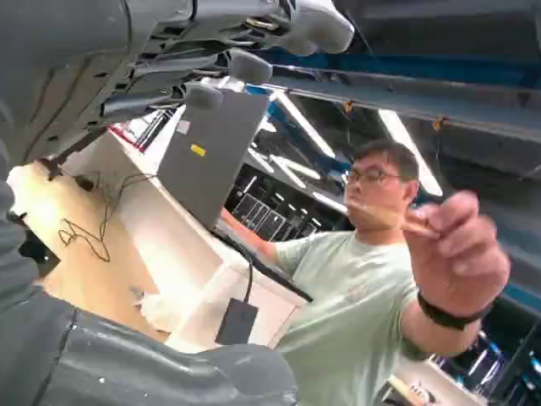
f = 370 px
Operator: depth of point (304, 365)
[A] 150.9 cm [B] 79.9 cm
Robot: [B]
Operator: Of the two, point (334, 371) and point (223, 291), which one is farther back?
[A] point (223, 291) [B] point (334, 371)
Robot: [B]
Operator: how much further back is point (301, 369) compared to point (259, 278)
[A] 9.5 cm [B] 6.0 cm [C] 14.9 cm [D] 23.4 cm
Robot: [D]
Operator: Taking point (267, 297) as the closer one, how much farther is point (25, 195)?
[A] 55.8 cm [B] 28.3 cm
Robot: [B]
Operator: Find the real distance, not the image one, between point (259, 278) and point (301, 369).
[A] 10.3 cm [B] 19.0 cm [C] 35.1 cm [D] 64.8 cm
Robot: [C]
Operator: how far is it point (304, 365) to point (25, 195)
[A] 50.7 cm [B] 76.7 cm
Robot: [B]
